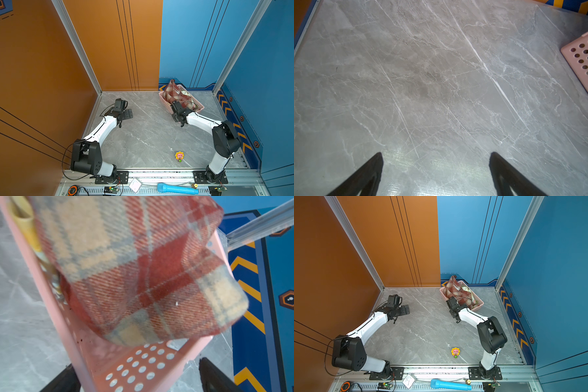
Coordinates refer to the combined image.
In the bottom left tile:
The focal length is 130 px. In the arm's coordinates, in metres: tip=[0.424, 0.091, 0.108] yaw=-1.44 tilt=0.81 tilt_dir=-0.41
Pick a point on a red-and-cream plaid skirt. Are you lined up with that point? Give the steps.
Red-and-cream plaid skirt: at (140, 266)
Going straight down, the gripper lands at: (107, 344)
Offset right in the image ≈ -0.019 m, after correcting for the viewing angle (in raw pixels, the point is right of the landing spot)
Offset up in the image ≈ 0.056 m
Image right, in the arm's axes = (cos(yaw), sin(yaw)) = (cos(-1.44), sin(-1.44)) = (0.130, -0.991)
Image up, in the arm's axes = (-sin(yaw), cos(yaw)) = (0.991, 0.130)
Move = offset right × image right + offset up × image up = -0.019 × (0.130, -0.991) + 0.056 × (0.991, 0.130) = (0.053, 0.026) m
Goal = tip + move = (0.424, 0.091) + (0.053, 0.026) = (0.477, 0.117) m
Length of the move = √(0.053² + 0.026²) = 0.059 m
Lined up (within 0.02 m)? 0.059 ≥ 0.02, so no
